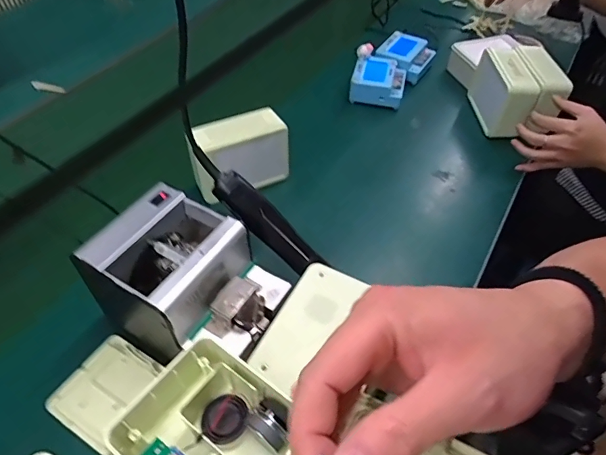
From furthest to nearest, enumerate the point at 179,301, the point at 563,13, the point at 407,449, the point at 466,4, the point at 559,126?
1. the point at 466,4
2. the point at 563,13
3. the point at 559,126
4. the point at 179,301
5. the point at 407,449

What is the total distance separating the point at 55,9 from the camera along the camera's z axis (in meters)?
0.936

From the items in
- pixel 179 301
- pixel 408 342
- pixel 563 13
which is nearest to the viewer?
pixel 408 342

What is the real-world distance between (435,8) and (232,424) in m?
1.066

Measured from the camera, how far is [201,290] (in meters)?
0.436

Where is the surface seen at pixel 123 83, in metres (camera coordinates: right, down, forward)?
(-0.276, -0.221, 0.680)

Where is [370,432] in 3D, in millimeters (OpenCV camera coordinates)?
(25, 77, 165)

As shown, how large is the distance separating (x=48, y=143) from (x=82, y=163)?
0.177 ft

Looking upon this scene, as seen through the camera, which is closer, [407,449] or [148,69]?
[407,449]

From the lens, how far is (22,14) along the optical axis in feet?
3.025

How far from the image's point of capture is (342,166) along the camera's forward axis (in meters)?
0.903

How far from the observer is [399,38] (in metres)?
0.911

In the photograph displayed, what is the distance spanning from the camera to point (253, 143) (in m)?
0.645

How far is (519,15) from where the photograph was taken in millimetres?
1104

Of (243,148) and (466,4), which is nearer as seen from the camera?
(243,148)

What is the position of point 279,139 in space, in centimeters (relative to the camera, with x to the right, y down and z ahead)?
(-3.5, -13.1, 65.6)

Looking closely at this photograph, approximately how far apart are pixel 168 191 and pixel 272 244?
130mm

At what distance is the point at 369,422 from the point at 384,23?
3.486ft

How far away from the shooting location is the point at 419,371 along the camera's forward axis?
0.602 feet

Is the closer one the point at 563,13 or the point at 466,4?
the point at 563,13

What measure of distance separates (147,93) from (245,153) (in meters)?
0.189

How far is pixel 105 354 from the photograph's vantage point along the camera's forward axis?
0.501 metres

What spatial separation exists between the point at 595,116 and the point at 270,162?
475 millimetres
